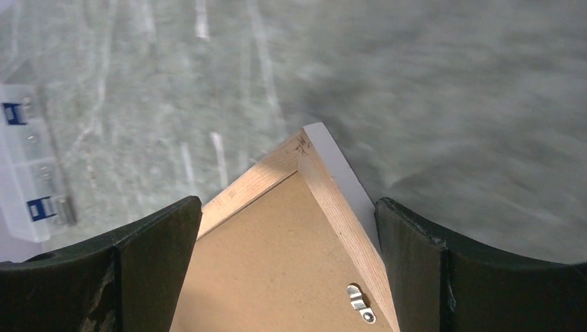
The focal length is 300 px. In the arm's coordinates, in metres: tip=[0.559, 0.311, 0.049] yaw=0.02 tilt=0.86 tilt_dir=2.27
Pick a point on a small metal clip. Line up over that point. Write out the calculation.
Small metal clip: pixel (357, 302)
Going straight down, the gripper lands at: (308, 192)
Offset right in the image ~ 0.030 m
Offset up in the image ~ -0.058 m
Image right, in the arm's axes = (cos(yaw), sin(yaw)) = (cos(0.02), sin(0.02)) = (1.000, 0.020)
Image up, in the arm's axes = (-sin(yaw), cos(yaw)) = (-0.020, 1.000)
Move = offset right * image right + offset up * image up = 0.030 * (1.000, 0.020) + (-0.058) * (-0.020, 1.000) = (0.031, -0.057) m
Target = tip + move = (0.559, 0.311) + (0.031, -0.057) = (0.590, 0.254) m
Distance to move = sqrt(0.031**2 + (-0.057)**2) = 0.065 m
Already lined up (within 0.02 m)? 0.065 >= 0.02, so no
